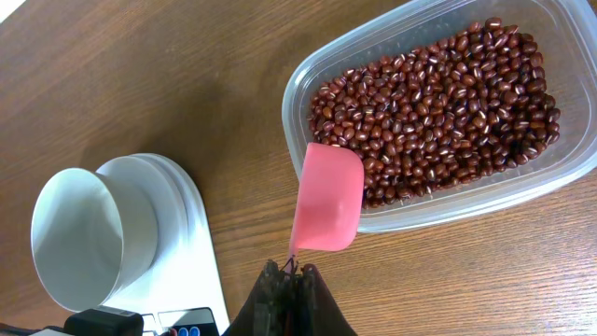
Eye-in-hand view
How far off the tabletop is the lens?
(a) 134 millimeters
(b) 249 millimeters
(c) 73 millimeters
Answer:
(b)
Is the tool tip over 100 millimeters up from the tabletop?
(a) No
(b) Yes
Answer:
(b)
